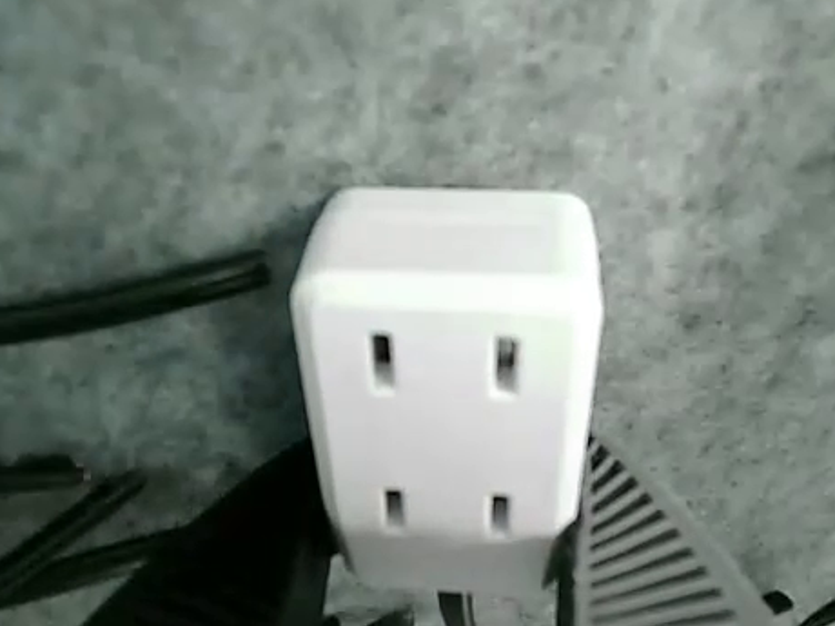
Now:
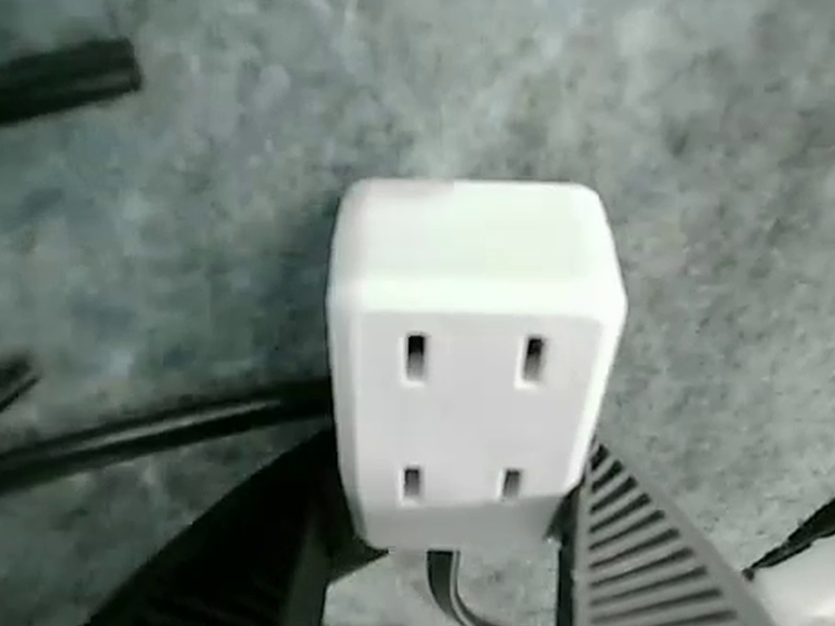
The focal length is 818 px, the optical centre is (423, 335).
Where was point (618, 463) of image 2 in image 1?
on the gripper
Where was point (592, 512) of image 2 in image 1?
on the gripper
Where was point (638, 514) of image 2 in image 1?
on the gripper
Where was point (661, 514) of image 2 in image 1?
on the gripper
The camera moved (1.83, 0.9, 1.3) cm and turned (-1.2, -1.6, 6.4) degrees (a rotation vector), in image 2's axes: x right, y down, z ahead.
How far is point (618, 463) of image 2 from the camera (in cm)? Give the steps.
Same point in image 1: it moves with the camera, so can't triangulate
Depth ≈ 11.5 cm
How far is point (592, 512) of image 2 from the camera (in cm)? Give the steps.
Same point in image 1: it moves with the camera, so can't triangulate
Depth ≈ 10.4 cm
